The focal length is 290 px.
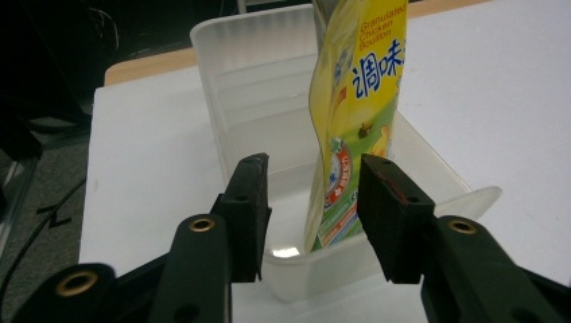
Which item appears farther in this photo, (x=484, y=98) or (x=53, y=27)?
(x=53, y=27)

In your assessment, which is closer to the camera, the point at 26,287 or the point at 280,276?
the point at 280,276

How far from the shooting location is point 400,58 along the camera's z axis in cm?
16.3

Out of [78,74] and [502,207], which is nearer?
[502,207]

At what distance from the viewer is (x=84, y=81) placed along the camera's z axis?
1240 millimetres

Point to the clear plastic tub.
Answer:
(243, 93)

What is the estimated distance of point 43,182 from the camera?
1.093 m

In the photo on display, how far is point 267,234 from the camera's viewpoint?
225 millimetres

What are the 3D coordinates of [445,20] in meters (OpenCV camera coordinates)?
(0.245, -0.217, 0.446)

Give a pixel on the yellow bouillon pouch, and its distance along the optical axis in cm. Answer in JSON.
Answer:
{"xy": [353, 128], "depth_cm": 15.7}

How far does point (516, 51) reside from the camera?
382mm

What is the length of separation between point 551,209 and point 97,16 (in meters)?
1.827

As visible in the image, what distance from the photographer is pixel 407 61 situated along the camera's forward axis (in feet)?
1.230

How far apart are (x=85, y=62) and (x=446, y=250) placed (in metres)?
1.534

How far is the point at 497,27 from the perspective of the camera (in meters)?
0.428

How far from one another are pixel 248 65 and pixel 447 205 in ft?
0.742

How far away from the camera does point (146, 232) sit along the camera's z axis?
22.8 centimetres

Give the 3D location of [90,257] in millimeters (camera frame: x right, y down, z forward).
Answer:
(-145, 71, 216)

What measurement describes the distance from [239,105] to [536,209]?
26.0cm
